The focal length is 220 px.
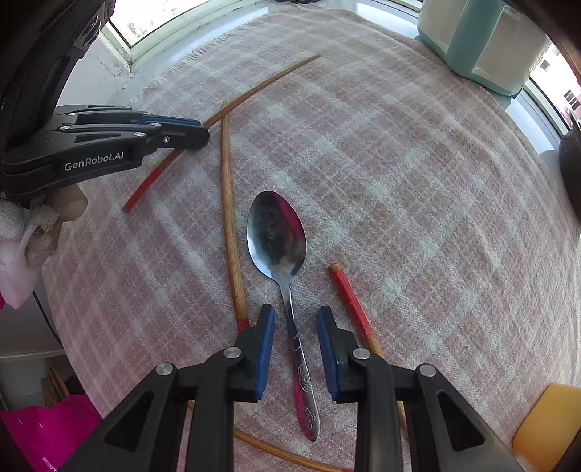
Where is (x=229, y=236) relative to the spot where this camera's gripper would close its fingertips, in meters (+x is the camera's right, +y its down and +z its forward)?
(-0.039, -0.046, 0.001)

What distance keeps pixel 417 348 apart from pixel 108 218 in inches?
10.21

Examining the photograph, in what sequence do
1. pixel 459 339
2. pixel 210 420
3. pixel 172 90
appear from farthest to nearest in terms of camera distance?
1. pixel 172 90
2. pixel 459 339
3. pixel 210 420

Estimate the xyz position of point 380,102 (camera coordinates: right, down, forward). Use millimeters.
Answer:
(69, -118, 136)

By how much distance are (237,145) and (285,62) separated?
0.354 ft

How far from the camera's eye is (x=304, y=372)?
4.59 inches

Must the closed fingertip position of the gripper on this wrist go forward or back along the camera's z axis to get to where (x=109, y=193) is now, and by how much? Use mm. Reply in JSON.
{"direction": "forward", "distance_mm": 24}

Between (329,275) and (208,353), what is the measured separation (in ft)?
0.294

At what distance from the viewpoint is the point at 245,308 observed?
0.409 feet

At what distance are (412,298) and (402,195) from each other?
0.207ft

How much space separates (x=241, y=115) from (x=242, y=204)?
7.8 cm

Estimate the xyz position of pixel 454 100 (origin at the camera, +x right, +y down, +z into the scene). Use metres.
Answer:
(0.152, -0.142, 0.130)

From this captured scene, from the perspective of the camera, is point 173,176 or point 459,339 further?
point 173,176

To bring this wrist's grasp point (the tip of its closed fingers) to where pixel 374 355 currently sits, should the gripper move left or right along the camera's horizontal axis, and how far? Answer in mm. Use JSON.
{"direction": "right", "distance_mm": 30}

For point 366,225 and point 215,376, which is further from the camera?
point 366,225

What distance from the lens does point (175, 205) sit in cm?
14.1

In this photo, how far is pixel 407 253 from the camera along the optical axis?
0.393 ft

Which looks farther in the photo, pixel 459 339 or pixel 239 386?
pixel 459 339

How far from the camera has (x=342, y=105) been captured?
138mm

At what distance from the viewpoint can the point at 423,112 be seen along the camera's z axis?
13.1 centimetres

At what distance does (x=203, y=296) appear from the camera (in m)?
0.129

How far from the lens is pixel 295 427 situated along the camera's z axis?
11.1cm

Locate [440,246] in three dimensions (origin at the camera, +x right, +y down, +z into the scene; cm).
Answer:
(9.3, -0.4, 11.8)

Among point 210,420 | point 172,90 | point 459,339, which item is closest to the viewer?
point 210,420

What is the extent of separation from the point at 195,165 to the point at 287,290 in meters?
0.110

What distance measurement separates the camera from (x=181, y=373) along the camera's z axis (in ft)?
0.227

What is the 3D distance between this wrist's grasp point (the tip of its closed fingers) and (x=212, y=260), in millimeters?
59
